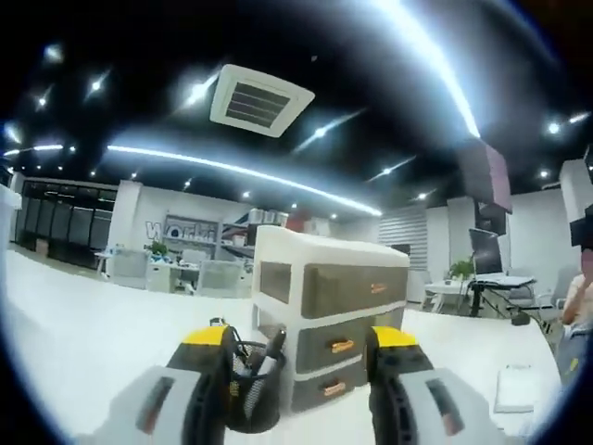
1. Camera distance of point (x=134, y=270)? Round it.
It's 5ft away.
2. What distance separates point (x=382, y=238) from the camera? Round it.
Looks like 16ft.
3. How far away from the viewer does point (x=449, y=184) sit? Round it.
Estimated at 11ft.
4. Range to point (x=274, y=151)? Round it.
Close to 10ft.
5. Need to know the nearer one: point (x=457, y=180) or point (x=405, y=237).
The closer one is point (x=457, y=180).
